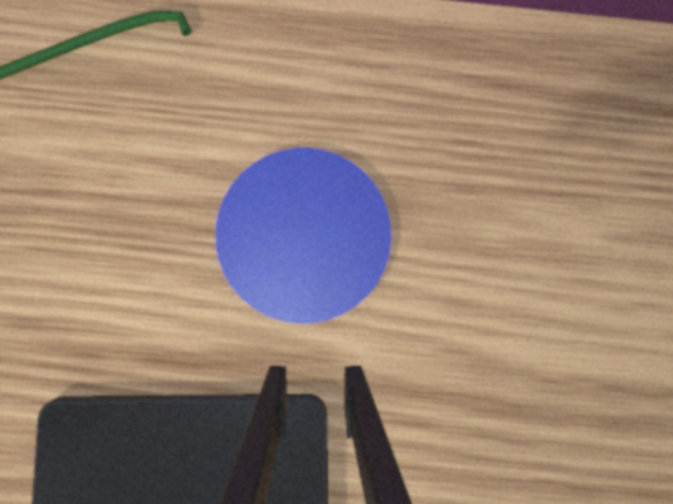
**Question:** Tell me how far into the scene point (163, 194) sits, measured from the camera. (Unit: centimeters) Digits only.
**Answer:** 23.5

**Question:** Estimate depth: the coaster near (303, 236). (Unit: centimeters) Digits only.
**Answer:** 23.7

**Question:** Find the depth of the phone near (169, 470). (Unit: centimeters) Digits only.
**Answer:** 22.5

